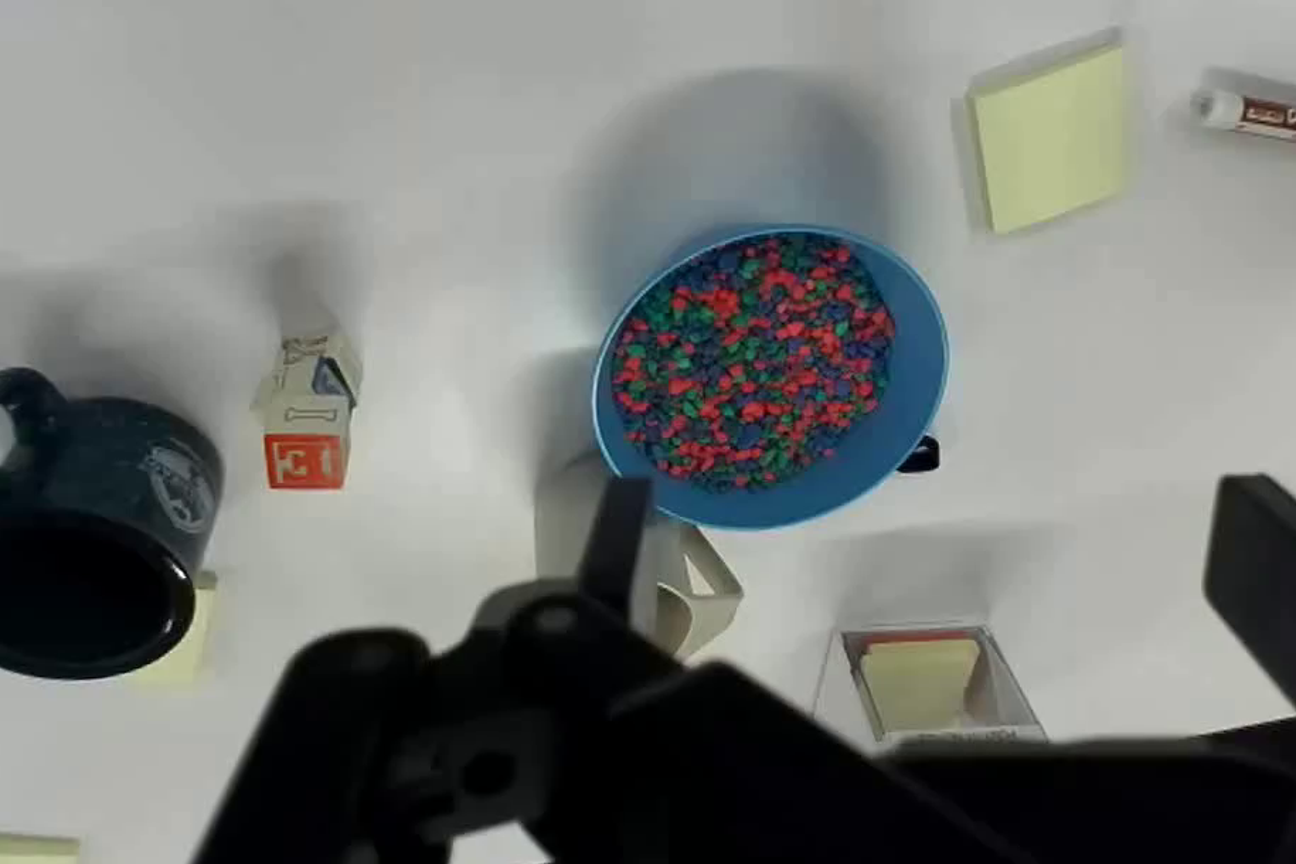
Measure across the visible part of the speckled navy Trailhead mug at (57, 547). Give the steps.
Real size ~ 12.7 cm
Edges: (28, 673), (92, 399)
Apparent size = sqrt((92 - 28)**2 + (673 - 399)**2) = 281 px
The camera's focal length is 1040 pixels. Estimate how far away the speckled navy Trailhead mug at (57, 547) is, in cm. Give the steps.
Distance = focal length * real size / apparent size = 1040 * 12.7 / 281 = 47.0 cm
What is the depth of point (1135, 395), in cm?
64.1
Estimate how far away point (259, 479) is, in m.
0.551
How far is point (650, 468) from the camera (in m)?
0.540
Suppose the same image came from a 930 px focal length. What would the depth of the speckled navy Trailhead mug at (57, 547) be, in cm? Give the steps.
Distance = focal length * real size / apparent size = 930 * 12.7 / 281 = 42.0 cm
